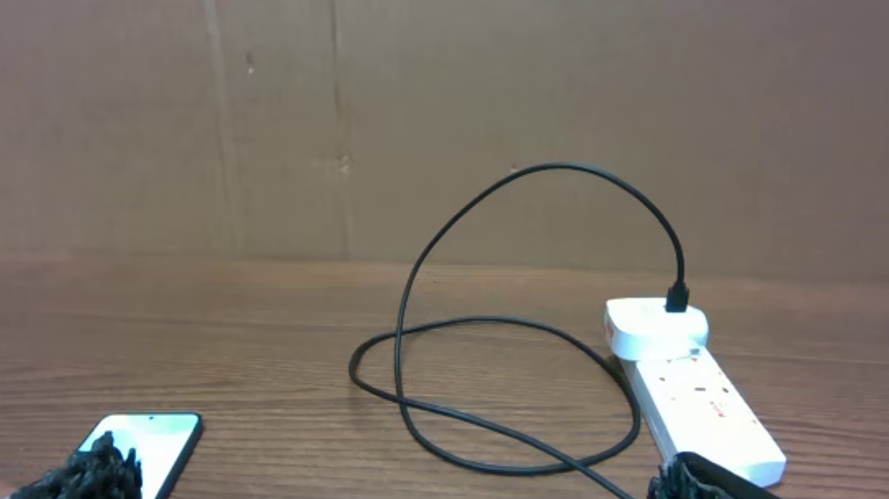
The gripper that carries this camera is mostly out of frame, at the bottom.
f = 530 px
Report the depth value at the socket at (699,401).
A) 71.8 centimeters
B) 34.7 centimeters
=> B
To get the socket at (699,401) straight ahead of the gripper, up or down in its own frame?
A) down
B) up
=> A
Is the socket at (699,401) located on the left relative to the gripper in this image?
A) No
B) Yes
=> A
